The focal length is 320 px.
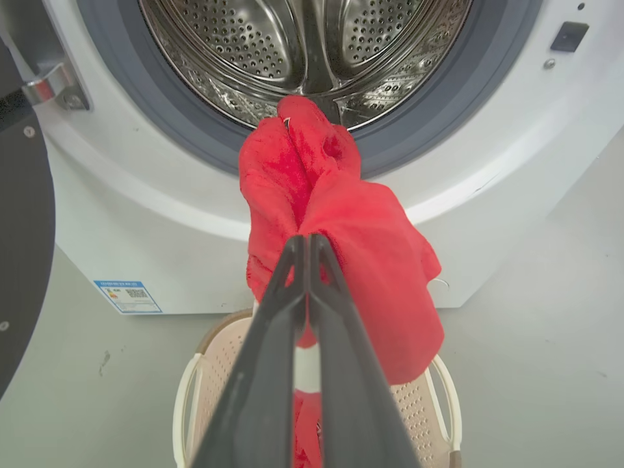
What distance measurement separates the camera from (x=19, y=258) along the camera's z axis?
0.249 m

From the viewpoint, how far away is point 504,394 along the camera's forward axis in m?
0.522

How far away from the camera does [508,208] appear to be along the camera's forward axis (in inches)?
14.66

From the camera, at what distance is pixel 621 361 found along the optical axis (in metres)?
0.562

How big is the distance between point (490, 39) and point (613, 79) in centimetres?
11.3

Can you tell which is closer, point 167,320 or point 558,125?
point 558,125

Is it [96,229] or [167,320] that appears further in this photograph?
[167,320]

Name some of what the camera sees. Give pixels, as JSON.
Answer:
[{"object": "garment", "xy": [349, 241]}]

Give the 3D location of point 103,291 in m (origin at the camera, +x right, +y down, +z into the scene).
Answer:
(-0.320, 0.088, 0.488)

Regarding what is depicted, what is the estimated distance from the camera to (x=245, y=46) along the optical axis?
0.601 metres

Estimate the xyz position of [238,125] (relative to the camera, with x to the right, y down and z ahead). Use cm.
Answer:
(-8.9, -13.1, 38.5)

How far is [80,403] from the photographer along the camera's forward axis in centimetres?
49.1

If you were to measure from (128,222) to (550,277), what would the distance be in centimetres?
79.5

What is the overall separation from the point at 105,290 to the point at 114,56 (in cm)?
36.7

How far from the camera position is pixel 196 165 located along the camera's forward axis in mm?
332

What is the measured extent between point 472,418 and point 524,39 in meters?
0.520

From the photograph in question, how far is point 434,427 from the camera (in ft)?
1.240

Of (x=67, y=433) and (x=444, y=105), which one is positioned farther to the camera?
(x=67, y=433)
